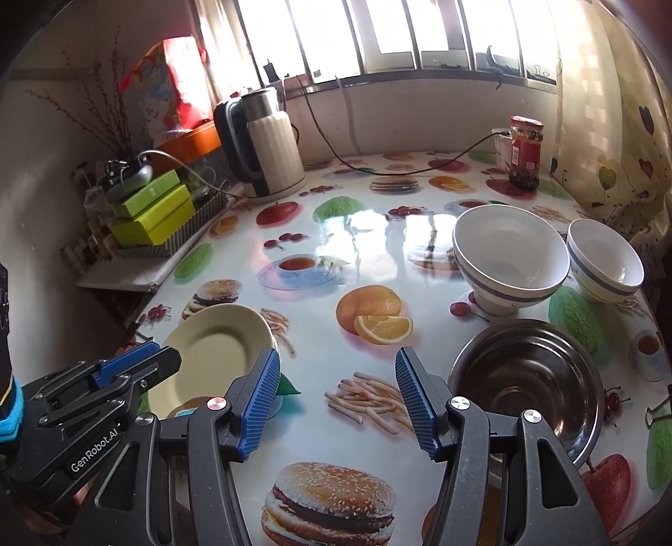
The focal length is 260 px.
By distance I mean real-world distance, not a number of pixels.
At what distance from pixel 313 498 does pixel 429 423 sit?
0.14 m

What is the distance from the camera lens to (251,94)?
37.1 centimetres

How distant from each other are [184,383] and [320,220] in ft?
1.00

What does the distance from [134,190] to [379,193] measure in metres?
0.55

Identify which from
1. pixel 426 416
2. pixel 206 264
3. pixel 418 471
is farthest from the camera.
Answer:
pixel 206 264

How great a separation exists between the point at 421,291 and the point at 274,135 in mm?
404

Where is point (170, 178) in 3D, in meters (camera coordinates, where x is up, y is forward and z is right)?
(0.248, 0.472, -0.383)

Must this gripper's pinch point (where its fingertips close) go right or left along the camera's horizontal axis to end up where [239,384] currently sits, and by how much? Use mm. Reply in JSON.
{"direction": "left", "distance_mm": 38}

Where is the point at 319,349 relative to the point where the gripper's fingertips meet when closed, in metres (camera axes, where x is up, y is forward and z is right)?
(-0.023, 0.104, -0.016)

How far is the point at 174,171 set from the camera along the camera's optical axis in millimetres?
476

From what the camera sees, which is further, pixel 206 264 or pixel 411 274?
pixel 206 264

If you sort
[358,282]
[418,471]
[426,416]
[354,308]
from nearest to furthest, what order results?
[426,416], [418,471], [354,308], [358,282]

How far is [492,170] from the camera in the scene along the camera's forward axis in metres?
0.44

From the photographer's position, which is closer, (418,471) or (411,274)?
(418,471)

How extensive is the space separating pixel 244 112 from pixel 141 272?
15.73 inches

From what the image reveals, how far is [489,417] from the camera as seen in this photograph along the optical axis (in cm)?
7.0

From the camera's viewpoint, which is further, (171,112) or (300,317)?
(171,112)

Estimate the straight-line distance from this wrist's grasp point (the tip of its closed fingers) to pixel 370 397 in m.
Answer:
0.08

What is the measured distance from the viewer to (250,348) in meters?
0.22

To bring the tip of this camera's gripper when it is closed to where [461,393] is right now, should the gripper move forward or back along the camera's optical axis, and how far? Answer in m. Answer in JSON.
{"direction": "forward", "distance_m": 0.019}

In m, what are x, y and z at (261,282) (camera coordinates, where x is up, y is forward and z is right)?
(0.005, 0.324, -0.096)

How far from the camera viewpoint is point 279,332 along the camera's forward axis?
257 mm

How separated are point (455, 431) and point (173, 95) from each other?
79.7 cm

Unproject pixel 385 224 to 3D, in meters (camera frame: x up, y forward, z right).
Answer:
(0.088, 0.356, 0.071)

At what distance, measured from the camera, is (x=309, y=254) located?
1.122 ft

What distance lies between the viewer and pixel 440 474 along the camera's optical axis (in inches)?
5.19

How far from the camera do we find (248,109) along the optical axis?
38.5 centimetres
